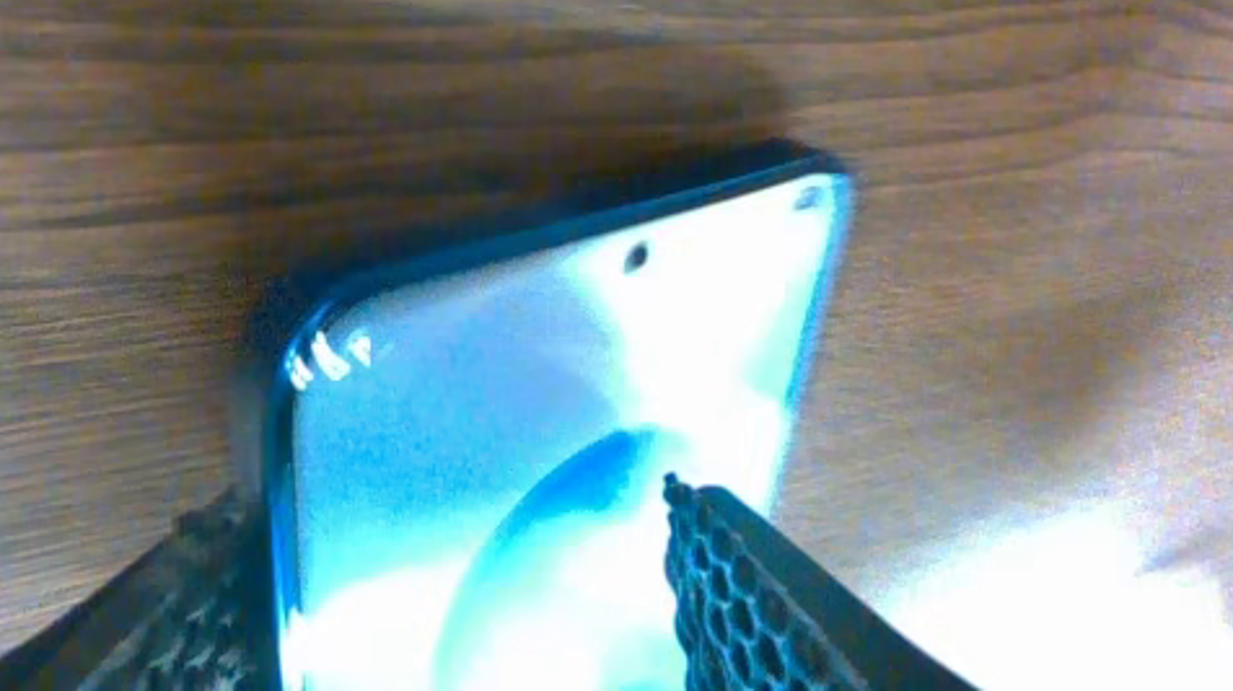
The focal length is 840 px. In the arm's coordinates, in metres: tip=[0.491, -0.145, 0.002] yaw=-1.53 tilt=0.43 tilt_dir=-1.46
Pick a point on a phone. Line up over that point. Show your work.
Phone: at (555, 355)
Going straight down, the gripper lands at: (488, 524)
Gap right in the image: about 0.008 m
Gap up in the image: about 0.021 m
Image right, in the arm's axes = (cos(yaw), sin(yaw)) = (cos(-1.53), sin(-1.53)) = (0.041, -0.999)
Image up, in the arm's axes = (-sin(yaw), cos(yaw)) = (0.999, 0.041)
Move = gap right * image right + gap up * image up = 0.008 * (0.041, -0.999) + 0.021 * (0.999, 0.041) = (0.021, -0.007) m
Target = tip + move = (0.491, -0.145) + (0.021, -0.007) = (0.512, -0.152) m
Distance to move = sqrt(0.021^2 + (-0.007)^2) = 0.022 m
Already lined up (within 0.02 m)? 0.022 >= 0.02, so no
